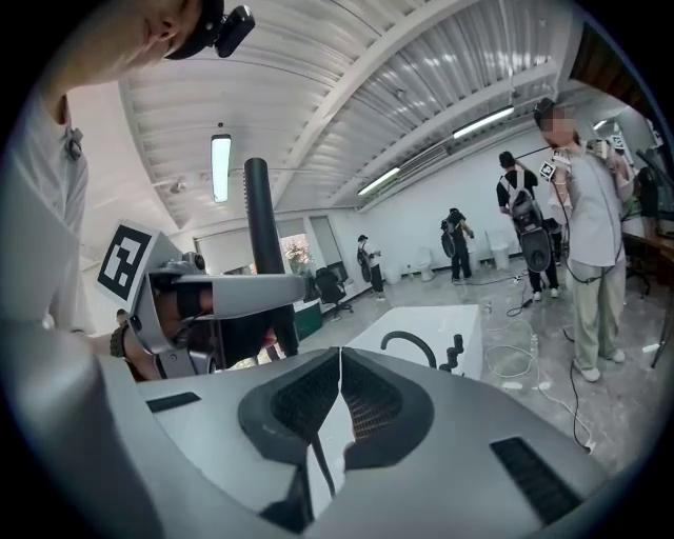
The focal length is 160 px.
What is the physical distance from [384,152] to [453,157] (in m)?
1.57

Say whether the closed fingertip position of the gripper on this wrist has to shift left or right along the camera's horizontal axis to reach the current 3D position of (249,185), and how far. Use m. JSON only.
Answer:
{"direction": "left", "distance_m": 0.091}

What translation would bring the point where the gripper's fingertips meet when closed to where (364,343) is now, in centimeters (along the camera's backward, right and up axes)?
(-100.0, 18.8, -48.4)

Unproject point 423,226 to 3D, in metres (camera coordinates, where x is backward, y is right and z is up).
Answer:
(-3.926, 2.256, 1.199)

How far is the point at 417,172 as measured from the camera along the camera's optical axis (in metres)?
3.23

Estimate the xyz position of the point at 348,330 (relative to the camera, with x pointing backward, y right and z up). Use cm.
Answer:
(-267.7, 13.4, -103.1)

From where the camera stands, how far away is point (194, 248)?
240.4 cm

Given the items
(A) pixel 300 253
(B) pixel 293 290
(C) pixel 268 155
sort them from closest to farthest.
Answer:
(B) pixel 293 290, (C) pixel 268 155, (A) pixel 300 253

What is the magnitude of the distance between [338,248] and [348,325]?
2449 mm

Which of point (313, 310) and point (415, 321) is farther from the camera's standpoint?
point (313, 310)

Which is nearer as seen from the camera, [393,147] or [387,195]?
[393,147]

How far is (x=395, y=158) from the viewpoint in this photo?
2.89 metres

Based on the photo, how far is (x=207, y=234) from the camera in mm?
2594

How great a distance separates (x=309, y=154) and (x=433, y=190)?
10.169 ft

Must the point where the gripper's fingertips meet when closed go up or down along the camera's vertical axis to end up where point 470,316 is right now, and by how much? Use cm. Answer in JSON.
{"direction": "down", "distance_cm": 23.4}

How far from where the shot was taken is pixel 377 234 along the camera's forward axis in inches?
201.34

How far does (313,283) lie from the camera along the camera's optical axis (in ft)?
13.06

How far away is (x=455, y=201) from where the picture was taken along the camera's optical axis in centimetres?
312.0

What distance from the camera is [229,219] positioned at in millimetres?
2788

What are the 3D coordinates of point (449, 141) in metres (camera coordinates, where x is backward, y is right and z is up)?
(-2.463, 2.357, 2.814)

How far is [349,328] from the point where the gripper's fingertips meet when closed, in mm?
2782

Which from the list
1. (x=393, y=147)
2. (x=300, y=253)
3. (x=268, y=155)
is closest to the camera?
(x=268, y=155)

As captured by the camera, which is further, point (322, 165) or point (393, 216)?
point (393, 216)

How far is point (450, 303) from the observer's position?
2.12m

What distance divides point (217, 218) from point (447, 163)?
500.1 centimetres

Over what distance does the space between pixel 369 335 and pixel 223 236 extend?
3378 millimetres

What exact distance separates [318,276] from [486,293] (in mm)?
3385
